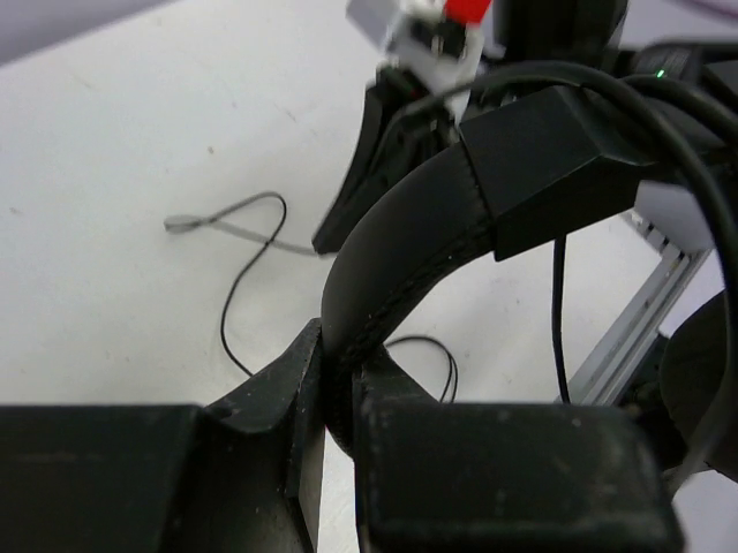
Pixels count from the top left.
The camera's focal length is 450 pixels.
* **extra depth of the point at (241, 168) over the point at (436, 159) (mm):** 431
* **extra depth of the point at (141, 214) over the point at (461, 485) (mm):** 450
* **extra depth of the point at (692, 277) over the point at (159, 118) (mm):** 99
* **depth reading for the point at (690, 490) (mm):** 512
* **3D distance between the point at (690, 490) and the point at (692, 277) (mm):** 284
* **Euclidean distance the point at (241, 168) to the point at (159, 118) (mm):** 114
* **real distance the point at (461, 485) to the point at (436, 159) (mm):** 78
